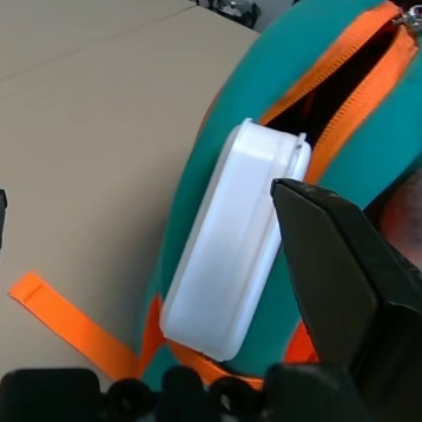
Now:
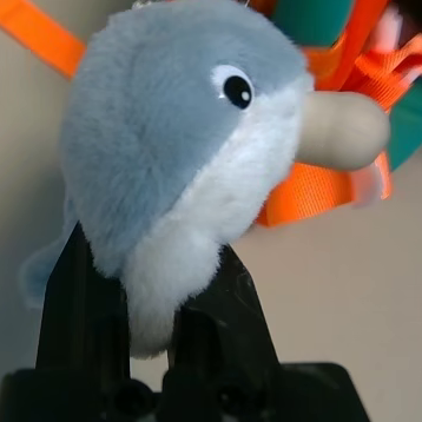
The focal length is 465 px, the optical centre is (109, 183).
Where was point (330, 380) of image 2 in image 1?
on the gripper
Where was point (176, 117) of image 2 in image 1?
out of view
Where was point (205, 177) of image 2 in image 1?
out of view
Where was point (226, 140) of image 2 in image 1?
out of view
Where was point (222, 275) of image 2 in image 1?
on the gripper
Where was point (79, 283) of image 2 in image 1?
on the gripper
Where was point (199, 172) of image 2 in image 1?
out of view
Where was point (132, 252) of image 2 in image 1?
out of view
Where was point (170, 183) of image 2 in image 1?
out of view
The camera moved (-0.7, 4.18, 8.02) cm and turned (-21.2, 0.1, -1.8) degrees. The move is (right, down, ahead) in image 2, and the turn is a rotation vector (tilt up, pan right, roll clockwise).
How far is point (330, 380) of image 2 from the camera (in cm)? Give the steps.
Same point in image 1: it moves with the camera, so can't triangulate
Depth by eye ≈ 6.2 cm
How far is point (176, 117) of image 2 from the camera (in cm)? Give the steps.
Same point in image 1: out of view, so can't triangulate
Depth by eye ≈ 7.9 cm
